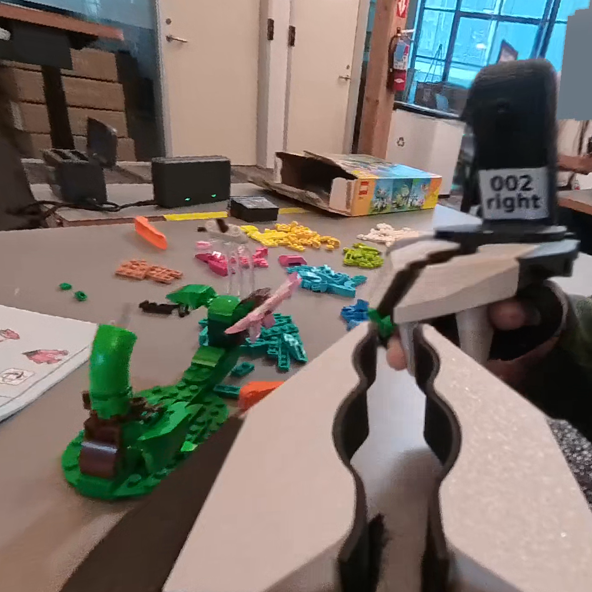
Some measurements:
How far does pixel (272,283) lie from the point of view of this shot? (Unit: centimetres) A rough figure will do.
50 centimetres or so.
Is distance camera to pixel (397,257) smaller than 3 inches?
no
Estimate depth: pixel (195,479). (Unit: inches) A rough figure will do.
Looks like 3 inches.
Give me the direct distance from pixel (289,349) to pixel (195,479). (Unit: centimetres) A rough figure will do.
roughly 28 centimetres
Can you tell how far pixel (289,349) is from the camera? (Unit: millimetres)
365 millimetres from the camera.
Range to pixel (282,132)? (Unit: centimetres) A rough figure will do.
It's about 512 centimetres away.
